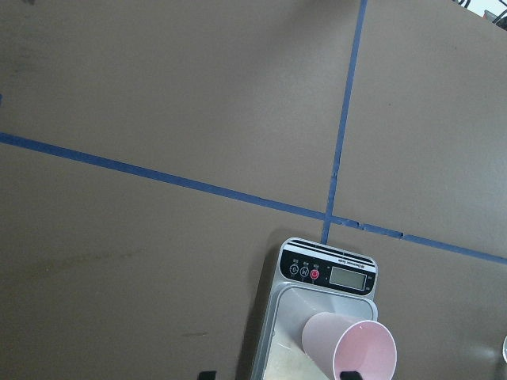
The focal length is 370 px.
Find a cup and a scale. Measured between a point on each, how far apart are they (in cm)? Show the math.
Cup: at (325, 340), depth ≈ 37.9 cm
Scale: at (319, 277), depth ≈ 46.4 cm
Difference across the image ≈ 4.6 cm
Depth difference = 46.4 − 37.9 = 8.5 cm
Distance = √(difference across the image² + depth difference²) = √(4.6² + 8.5²) = 9.7 cm
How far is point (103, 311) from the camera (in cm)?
39.3
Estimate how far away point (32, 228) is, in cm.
37.5
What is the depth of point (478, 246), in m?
0.592
